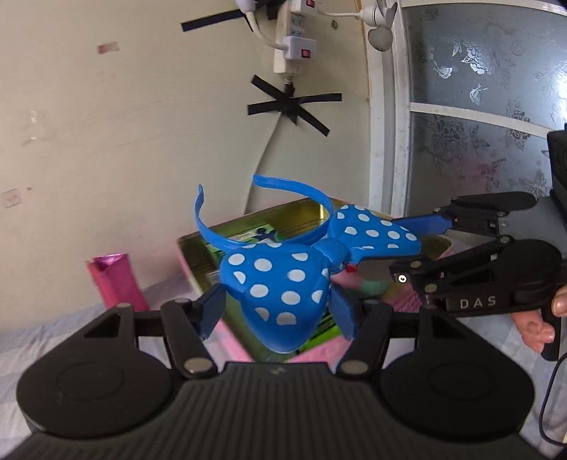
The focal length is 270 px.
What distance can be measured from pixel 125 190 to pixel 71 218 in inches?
3.61

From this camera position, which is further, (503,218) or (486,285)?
(503,218)

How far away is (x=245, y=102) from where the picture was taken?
0.378 meters

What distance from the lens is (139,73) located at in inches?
10.83

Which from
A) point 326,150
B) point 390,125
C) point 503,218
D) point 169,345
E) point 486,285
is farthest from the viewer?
point 390,125

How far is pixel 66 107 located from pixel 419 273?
1.342 ft

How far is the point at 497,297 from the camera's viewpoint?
0.086 metres

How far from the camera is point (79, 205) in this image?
287 mm

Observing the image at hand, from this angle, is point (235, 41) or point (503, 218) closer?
point (503, 218)

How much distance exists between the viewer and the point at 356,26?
0.439 meters

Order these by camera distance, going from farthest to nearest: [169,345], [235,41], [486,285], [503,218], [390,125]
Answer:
[390,125], [235,41], [503,218], [486,285], [169,345]

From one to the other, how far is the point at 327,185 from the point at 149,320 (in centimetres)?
49.2

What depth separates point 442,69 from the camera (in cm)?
42.1

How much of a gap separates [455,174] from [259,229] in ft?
1.503

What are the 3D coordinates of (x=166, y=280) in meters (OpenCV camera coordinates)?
(-0.179, 0.085, 0.398)

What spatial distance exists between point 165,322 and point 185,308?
0.061 feet

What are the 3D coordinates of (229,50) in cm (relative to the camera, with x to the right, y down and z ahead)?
(-7.0, -26.9, 33.1)

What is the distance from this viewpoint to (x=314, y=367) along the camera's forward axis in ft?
0.199

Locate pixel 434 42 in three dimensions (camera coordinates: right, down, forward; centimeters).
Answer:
(35.9, -41.8, 40.3)

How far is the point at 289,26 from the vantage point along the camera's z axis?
0.343 m

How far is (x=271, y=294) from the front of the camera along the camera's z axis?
0.123 meters

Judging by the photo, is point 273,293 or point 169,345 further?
point 273,293

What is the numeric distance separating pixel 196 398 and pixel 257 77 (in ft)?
1.400
